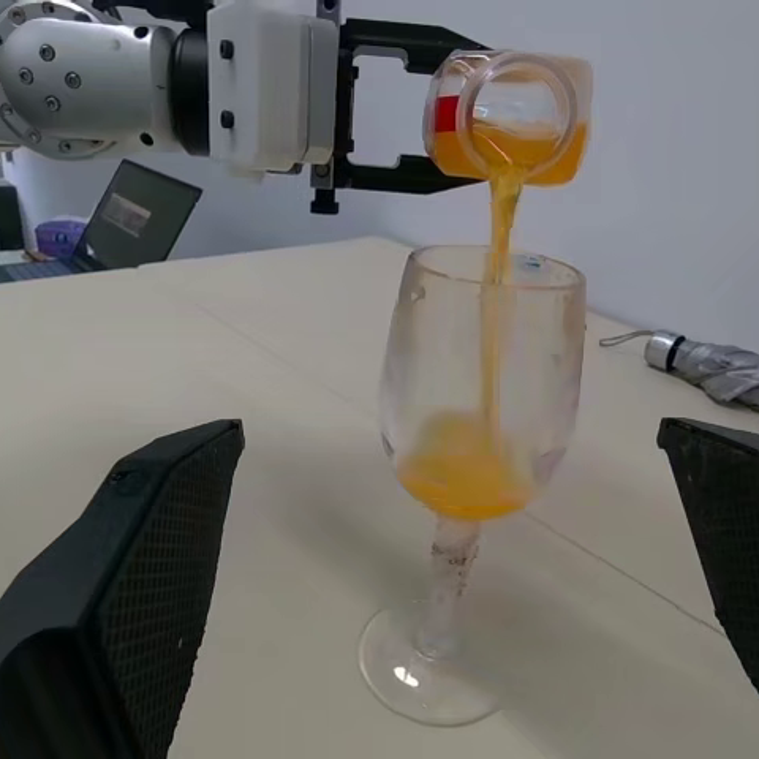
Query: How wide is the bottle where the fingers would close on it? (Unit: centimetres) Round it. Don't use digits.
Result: Four centimetres
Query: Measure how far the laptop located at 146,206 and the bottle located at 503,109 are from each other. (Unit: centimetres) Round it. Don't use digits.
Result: One hundred six centimetres
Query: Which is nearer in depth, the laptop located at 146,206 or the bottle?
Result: The bottle
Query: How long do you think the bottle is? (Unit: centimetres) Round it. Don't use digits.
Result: Six centimetres
